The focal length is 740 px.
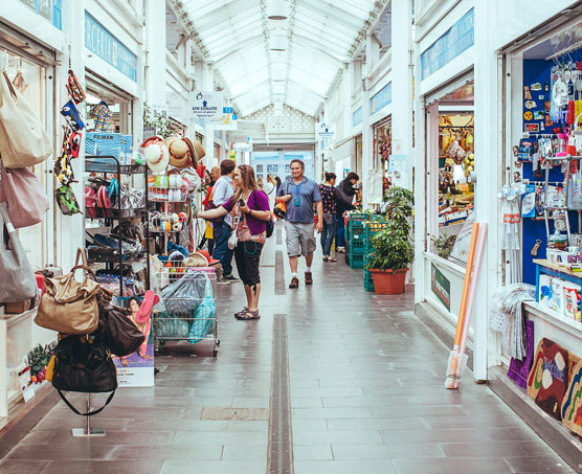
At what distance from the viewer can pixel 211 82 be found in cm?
1922

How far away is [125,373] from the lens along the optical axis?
495cm

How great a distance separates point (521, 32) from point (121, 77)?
4.38m

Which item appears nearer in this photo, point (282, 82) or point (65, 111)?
point (65, 111)

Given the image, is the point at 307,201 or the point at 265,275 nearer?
the point at 307,201

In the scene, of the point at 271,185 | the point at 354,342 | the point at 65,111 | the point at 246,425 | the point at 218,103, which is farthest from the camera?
the point at 271,185

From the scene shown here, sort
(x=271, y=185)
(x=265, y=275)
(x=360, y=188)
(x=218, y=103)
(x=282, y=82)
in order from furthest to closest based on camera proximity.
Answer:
(x=282, y=82)
(x=271, y=185)
(x=360, y=188)
(x=218, y=103)
(x=265, y=275)

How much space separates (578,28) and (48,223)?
11.4 ft

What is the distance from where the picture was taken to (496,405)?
4.52m

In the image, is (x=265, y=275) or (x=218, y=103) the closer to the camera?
(x=265, y=275)

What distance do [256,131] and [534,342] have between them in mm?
30034

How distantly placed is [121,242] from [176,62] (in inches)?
327

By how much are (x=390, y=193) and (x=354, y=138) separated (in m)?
8.25

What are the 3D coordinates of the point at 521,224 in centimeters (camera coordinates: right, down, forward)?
(149, -8, 481)

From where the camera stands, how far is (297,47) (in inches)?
800

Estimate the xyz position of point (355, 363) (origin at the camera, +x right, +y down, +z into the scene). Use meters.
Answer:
(0.49, 0.96, 5.59)

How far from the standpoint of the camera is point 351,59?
699 inches

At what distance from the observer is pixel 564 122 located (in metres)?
4.57

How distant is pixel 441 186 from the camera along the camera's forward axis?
910 centimetres

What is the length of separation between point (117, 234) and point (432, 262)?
3.23 meters

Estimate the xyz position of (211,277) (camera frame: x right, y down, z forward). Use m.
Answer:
(-0.63, 0.33, 5.90)

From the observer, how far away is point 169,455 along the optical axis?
3.69 meters

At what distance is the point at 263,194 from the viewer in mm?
7072
